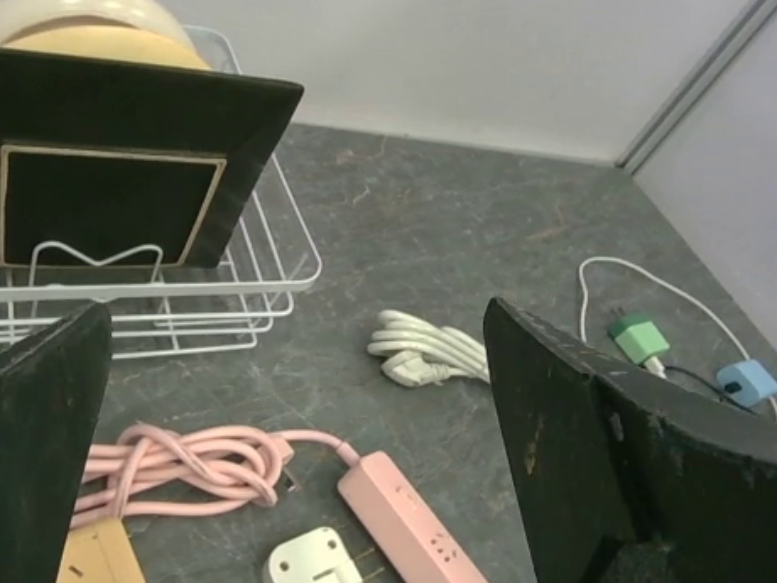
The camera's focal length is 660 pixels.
Along the gripper's pointing direction, how far is the fingertip plane from the pink power strip near (x=446, y=582)?
A. 1.9 in
B. 3.7 in
C. 0.5 in
D. 1.0 in
=> C.
In this wrist-cam shot, is the pink power strip near (x=446, y=582) right of the fingers?
A. Yes
B. No
=> A.
